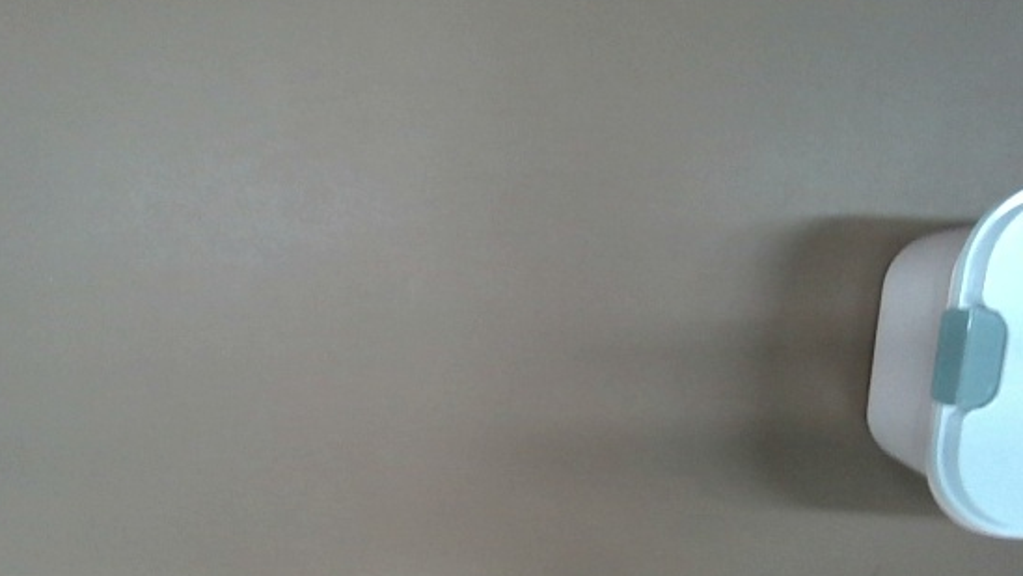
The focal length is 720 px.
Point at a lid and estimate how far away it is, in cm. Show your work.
Position in the image: (975, 466)
Opposite edges: (975, 228), (975, 530)
Span in pixels = 530 - 228 = 302 px
Physical span ≈ 20.8 cm
Depth = focal length · physical span / span in pixels = 720 · 20.8 / 302 = 49.6 cm
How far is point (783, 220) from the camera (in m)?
0.616
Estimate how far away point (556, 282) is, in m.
0.634
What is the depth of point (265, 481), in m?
0.676
